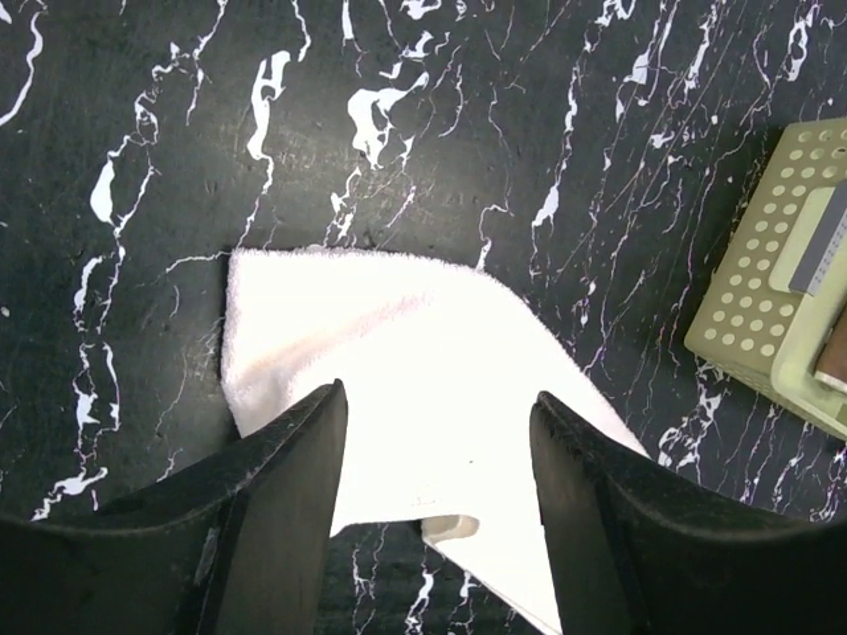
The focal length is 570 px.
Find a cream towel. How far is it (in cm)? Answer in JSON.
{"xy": [422, 351], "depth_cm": 31.9}
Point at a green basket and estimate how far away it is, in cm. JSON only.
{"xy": [740, 318], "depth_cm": 40.6}
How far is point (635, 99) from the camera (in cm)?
37.1
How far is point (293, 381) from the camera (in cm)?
26.4
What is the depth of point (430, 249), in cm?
33.0
